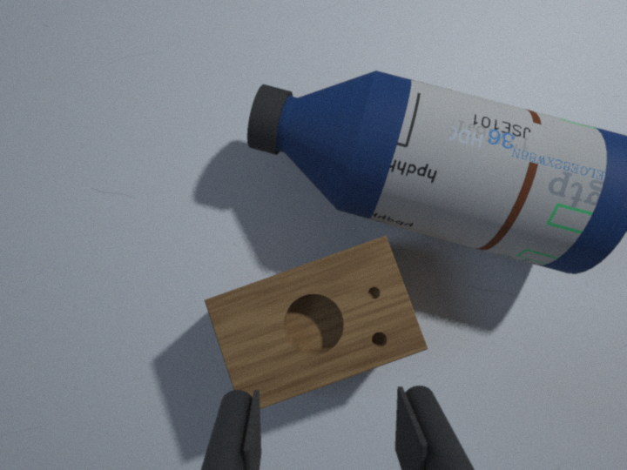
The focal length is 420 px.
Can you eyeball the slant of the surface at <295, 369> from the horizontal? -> Approximately 0 degrees
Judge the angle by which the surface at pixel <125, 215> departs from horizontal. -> Approximately 0 degrees
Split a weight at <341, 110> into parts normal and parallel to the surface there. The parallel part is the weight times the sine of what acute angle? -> Approximately 33 degrees
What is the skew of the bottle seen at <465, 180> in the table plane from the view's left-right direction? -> Approximately 16 degrees
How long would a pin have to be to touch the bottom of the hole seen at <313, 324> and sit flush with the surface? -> Approximately 0.5 inches
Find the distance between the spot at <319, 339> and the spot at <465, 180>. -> Approximately 3.6 inches
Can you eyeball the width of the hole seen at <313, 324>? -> Approximately 1.0 inches
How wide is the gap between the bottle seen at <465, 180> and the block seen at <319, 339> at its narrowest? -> Approximately 0.3 inches
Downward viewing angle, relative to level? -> Approximately 85 degrees
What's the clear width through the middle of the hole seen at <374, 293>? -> Approximately 0.2 inches
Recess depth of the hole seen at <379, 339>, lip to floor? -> Approximately 0.3 inches
